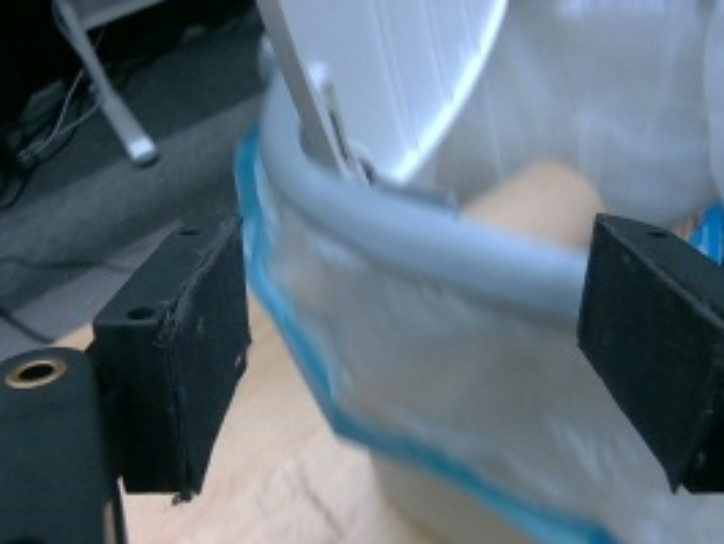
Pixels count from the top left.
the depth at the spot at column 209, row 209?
I'd say 63.0 in.
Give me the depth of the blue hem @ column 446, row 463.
Approximately 7.0 in.
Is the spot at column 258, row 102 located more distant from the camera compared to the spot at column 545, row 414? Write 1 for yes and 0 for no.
1
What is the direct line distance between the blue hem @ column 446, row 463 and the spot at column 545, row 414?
roughly 1.5 in
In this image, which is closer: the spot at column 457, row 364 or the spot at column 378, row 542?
That would be the spot at column 457, row 364.
